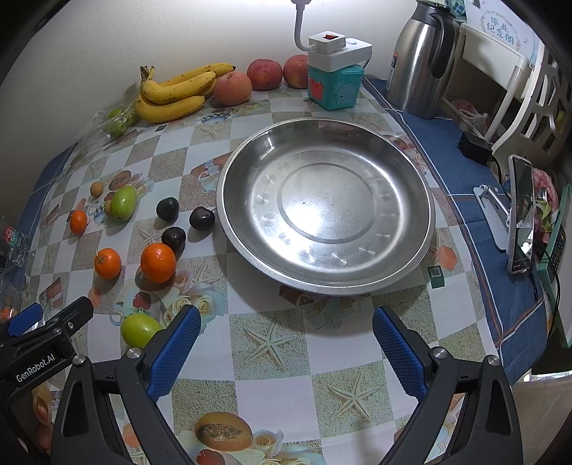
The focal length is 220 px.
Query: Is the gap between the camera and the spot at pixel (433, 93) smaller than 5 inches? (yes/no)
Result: No
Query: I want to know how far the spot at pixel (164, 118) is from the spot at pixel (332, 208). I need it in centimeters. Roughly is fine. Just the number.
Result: 36
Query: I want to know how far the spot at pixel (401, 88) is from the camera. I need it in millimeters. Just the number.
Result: 309
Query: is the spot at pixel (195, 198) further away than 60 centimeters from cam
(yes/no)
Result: No
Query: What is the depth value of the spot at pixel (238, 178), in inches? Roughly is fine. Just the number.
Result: 9
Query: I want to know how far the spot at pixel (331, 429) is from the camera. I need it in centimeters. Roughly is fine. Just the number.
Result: 14
